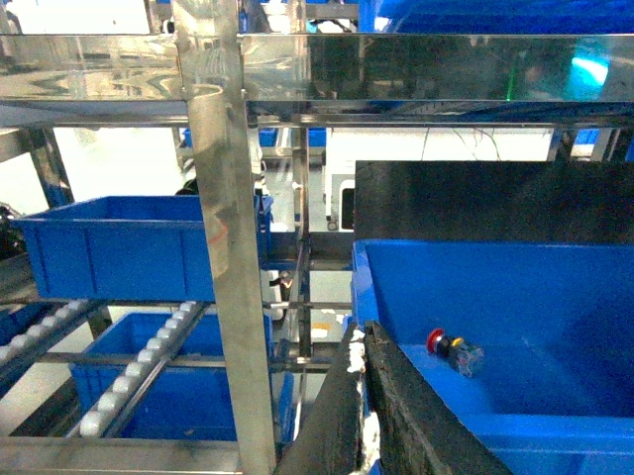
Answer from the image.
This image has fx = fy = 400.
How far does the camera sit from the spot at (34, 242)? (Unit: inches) Approximately 29.8 inches.
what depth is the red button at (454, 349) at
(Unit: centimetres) About 54.0 centimetres from the camera.
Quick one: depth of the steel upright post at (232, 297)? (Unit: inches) It's roughly 11.8 inches from the lens.
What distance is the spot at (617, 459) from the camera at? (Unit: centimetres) Roughly 25.1 centimetres from the viewpoint.
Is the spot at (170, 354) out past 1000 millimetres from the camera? no
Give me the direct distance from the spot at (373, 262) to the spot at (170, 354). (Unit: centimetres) About 36.8 centimetres, straight-line.
